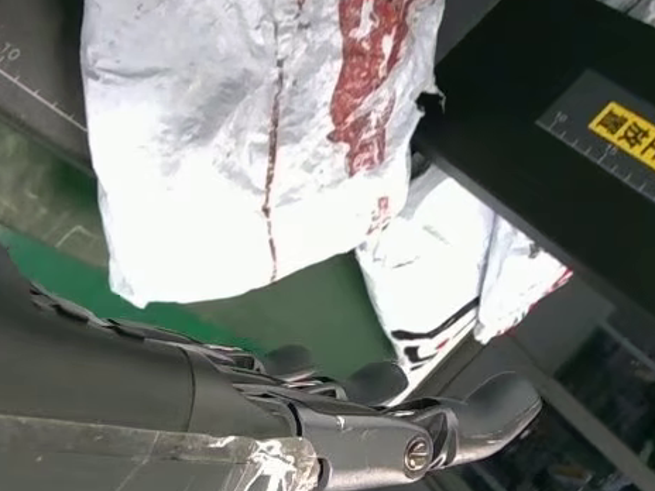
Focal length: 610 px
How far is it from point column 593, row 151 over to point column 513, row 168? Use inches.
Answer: 1.8 inches
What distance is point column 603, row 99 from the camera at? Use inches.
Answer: 13.6 inches
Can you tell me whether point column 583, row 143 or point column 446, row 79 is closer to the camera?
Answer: point column 583, row 143
